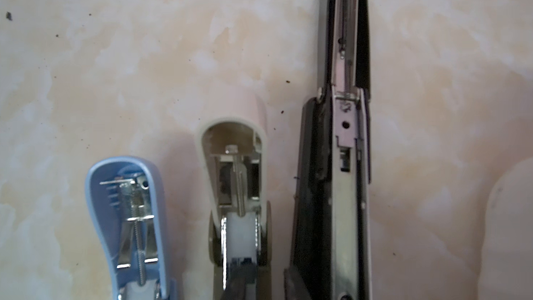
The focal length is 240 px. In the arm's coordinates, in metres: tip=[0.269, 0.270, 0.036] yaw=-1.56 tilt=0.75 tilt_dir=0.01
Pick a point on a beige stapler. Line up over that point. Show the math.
Beige stapler: pixel (232, 170)
Spot straight below the gripper: (261, 274)
Gap right in the picture ≈ -0.010 m
Gap up in the picture ≈ 0.037 m
Picture right, in the arm's axes = (cos(yaw), sin(yaw)) = (cos(-1.56), sin(-1.56)) = (0.011, -1.000)
Picture up, in the arm's axes = (-sin(yaw), cos(yaw)) = (1.000, 0.011)
Move = gap right × picture right + gap up × picture up = -0.010 × (0.011, -1.000) + 0.037 × (1.000, 0.011) = (0.037, 0.010) m
Goal = tip + move = (0.269, 0.270) + (0.037, 0.010) = (0.306, 0.280) m
Distance to move = √(0.037² + 0.010²) = 0.038 m
Lined up already (within 0.02 m)? 0.038 ≥ 0.02, so no
